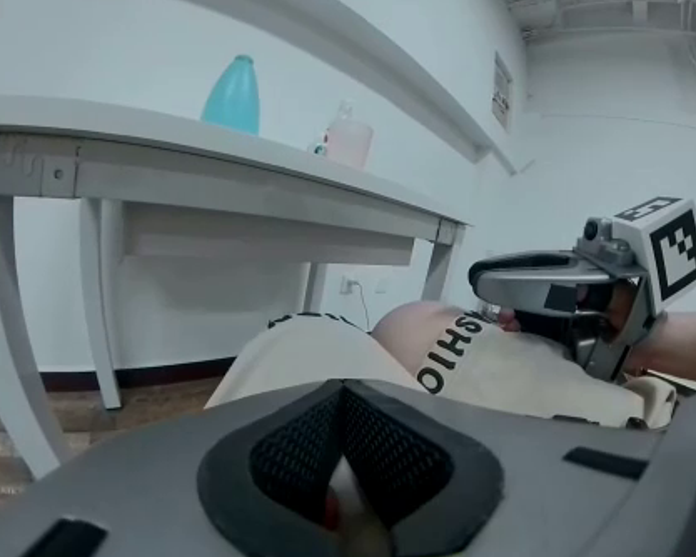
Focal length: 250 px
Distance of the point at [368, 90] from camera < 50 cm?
No
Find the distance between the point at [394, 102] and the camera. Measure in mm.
1057 mm
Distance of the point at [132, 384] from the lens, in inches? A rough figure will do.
27 in
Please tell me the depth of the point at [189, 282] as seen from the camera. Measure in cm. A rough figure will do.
74 cm
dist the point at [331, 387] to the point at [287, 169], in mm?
208 mm
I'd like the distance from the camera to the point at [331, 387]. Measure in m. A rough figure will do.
0.10 m
